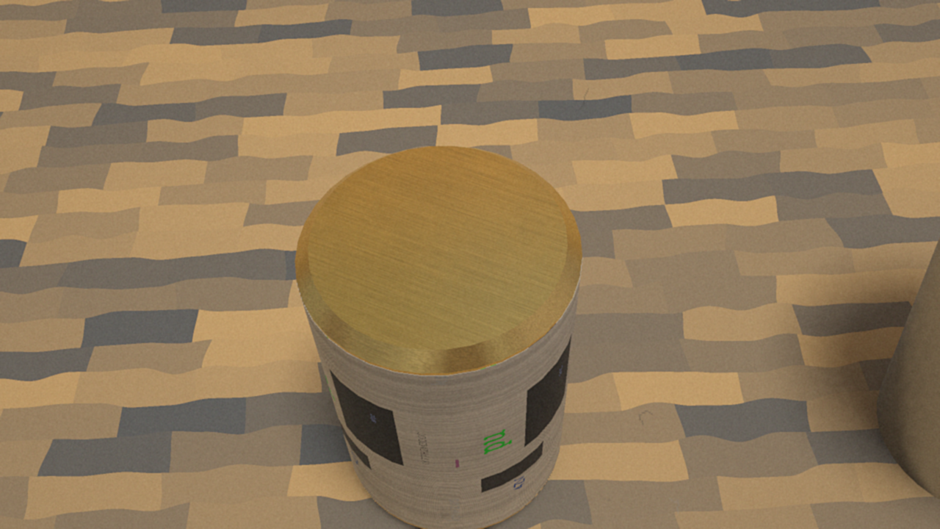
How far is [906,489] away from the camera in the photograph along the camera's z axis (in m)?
0.30

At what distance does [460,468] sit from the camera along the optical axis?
25.2 centimetres

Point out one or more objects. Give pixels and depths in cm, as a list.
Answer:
- can [444,328]: 21.2 cm

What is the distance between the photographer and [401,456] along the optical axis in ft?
0.82

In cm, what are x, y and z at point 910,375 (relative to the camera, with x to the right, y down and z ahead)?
(13.7, 3.4, 27.8)

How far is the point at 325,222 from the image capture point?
23.3cm

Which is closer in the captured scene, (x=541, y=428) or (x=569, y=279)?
(x=569, y=279)

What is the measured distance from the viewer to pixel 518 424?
24.3 centimetres

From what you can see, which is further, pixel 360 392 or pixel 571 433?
pixel 571 433

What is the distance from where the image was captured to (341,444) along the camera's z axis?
31.5cm

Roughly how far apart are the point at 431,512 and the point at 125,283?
0.543 ft

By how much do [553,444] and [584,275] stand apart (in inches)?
3.66

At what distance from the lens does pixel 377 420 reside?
237 millimetres

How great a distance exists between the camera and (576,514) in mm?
298

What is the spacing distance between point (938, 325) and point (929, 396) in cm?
2.8

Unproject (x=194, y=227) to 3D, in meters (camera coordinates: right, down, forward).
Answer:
(-0.115, -0.016, 0.377)

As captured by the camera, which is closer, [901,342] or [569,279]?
[569,279]

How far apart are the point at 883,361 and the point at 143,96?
342 mm
